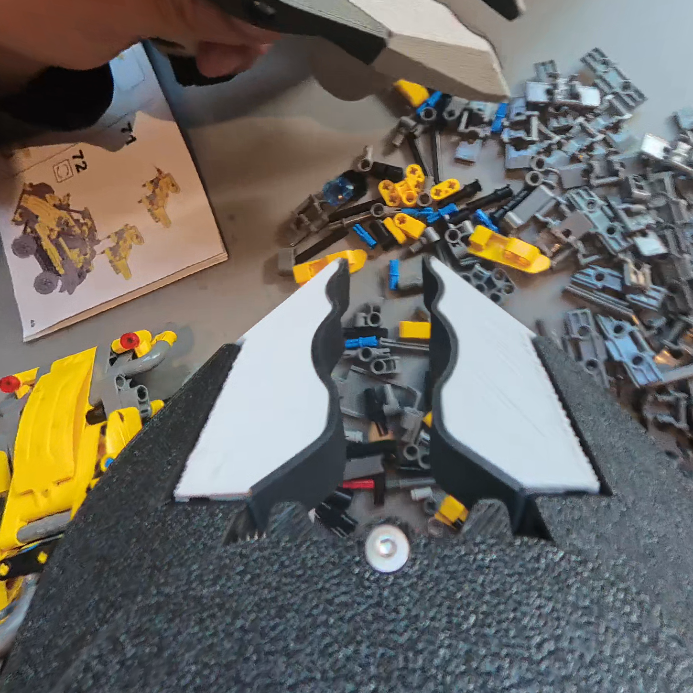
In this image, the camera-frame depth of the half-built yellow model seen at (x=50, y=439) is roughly 18.1 cm.
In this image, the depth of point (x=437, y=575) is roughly 5.2 cm.
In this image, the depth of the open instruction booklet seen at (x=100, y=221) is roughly 23.4 cm.
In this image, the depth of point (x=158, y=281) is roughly 22.5 cm.
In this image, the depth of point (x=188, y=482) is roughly 7.0 cm.
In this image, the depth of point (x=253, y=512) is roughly 6.8 cm.
